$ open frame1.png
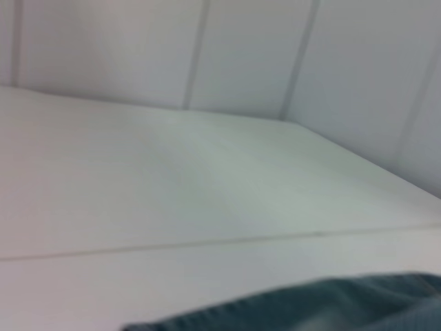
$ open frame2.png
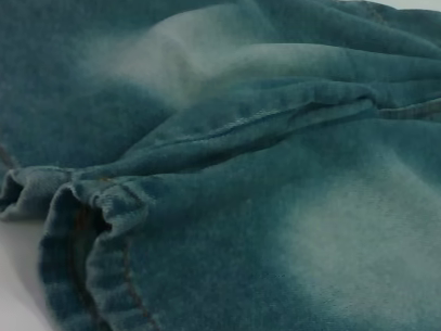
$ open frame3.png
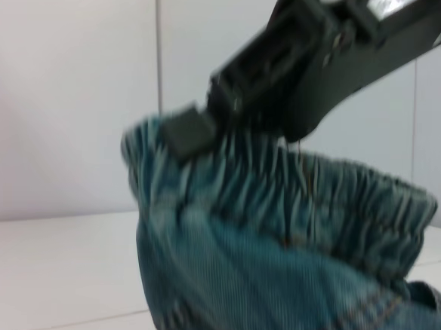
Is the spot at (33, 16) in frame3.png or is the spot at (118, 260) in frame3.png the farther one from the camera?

The spot at (33, 16) in frame3.png.

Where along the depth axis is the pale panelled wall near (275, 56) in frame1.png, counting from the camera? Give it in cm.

Approximately 121.9 cm.

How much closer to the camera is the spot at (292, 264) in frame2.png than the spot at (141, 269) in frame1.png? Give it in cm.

13.0 cm.

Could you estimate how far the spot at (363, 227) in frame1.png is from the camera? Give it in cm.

Approximately 65.9 cm.

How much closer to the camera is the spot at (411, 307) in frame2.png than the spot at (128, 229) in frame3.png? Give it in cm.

58.8 cm.

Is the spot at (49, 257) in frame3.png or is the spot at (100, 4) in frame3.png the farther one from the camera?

The spot at (100, 4) in frame3.png.

